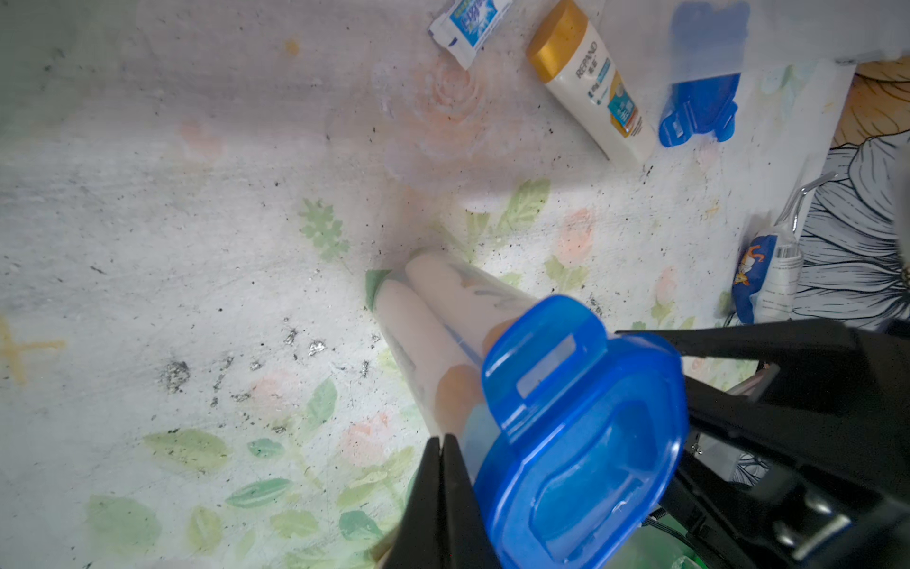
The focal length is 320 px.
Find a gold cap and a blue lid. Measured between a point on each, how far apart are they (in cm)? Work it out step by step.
Gold cap: at (560, 32), depth ≈ 19.1 cm
Blue lid: at (586, 394), depth ≈ 8.8 cm
Offset across the image ≈ 17.0 cm
Depth offset = 19.1 - 8.8 = 10.3 cm
Distance = sqrt(offset across the image^2 + depth offset^2) = sqrt(17.0^2 + 10.3^2) = 19.9 cm
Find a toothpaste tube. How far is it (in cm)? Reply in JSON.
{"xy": [459, 30], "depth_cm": 17.8}
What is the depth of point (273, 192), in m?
0.167
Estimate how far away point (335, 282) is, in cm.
19.3
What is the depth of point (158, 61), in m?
0.136
